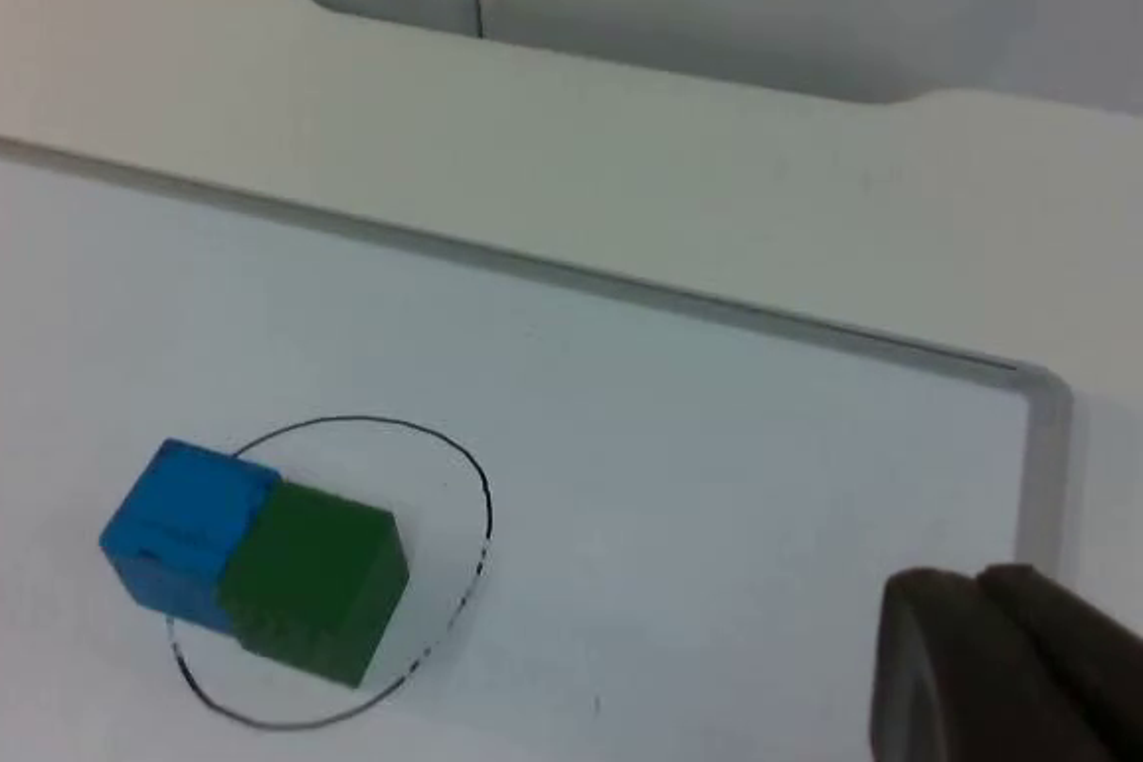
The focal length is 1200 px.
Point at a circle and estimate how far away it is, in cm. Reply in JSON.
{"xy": [394, 687], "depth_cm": 44.1}
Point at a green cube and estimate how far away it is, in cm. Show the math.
Position in the image: (315, 578)
Edge pixels: (285, 661), (341, 498)
Size in pixels = √((341 − 285)² + (661 − 498)²) = 172 px
Actual size ≈ 6.2 cm
Depth = focal length × actual size ÷ size in pixels = 1200 × 6.2 ÷ 172 = 43.3 cm
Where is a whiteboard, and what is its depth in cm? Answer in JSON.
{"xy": [714, 476], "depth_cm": 49.4}
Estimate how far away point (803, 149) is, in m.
0.626
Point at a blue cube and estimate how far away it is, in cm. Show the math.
Position in the image: (196, 499)
Edge pixels: (157, 610), (209, 450)
Size in pixels = √((209 − 157)² + (610 − 450)²) = 168 px
Actual size ≈ 6.4 cm
Depth = focal length × actual size ÷ size in pixels = 1200 × 6.4 ÷ 168 = 45.7 cm
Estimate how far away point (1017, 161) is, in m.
0.612
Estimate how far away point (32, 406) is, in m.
0.532
